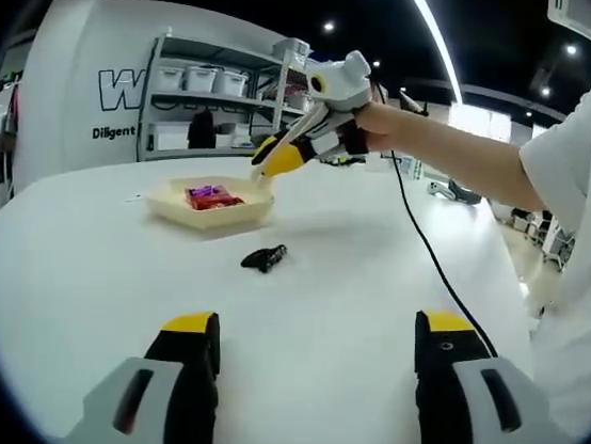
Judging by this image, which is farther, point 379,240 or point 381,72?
point 381,72

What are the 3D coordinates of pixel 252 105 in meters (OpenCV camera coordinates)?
(-0.531, -1.354, 2.356)

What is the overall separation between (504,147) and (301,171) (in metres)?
0.734

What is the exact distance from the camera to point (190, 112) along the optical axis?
7.638 ft

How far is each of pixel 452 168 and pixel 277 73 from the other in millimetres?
3101

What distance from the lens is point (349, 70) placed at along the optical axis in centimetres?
23.0

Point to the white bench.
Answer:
(99, 280)

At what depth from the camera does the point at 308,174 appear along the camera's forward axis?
80.7cm

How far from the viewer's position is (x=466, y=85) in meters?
3.120

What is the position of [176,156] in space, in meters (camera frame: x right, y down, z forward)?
(-1.181, -0.627, 1.929)

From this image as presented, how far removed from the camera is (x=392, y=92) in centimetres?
431.0

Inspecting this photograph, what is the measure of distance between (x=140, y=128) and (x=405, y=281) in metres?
2.783

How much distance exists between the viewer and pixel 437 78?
3484 millimetres

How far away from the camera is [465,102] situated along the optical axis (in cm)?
352.9

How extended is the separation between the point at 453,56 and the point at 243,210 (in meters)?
4.607

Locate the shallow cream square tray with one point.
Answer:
[174, 204]

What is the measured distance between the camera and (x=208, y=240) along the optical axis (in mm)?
255

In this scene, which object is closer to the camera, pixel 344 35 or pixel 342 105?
pixel 342 105

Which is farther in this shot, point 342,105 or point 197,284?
point 342,105
